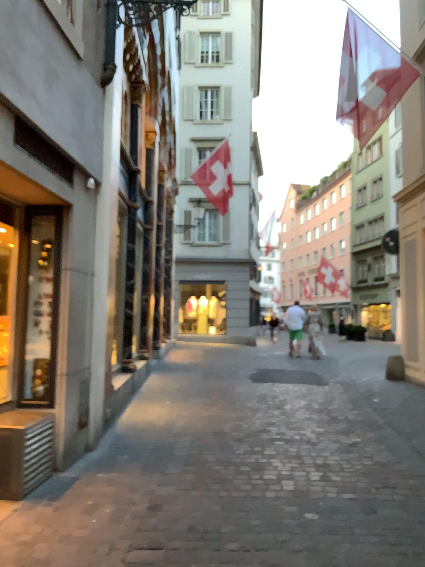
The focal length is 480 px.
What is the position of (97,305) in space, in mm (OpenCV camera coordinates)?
(-1068, 264, 4469)

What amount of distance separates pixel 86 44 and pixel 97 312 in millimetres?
2387

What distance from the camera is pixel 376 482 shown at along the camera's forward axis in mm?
3643

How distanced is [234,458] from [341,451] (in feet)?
3.27

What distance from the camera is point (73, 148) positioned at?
3.97 metres

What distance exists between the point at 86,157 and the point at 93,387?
213 centimetres

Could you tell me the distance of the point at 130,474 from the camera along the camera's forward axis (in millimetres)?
3811

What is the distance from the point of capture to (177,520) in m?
2.99

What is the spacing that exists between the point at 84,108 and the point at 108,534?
3.39 meters

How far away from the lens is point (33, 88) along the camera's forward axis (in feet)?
10.4

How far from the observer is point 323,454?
4.32 metres

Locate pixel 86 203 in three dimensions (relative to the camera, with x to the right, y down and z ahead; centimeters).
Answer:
(-113, -66, 432)

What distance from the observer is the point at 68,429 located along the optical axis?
13.3 ft

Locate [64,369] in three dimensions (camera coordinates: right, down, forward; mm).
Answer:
(-1252, 786, 4062)

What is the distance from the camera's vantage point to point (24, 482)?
334 centimetres

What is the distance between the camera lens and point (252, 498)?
10.9ft

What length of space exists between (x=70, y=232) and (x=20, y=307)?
0.78m

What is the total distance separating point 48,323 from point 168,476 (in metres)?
1.61

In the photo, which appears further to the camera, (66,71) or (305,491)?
(66,71)
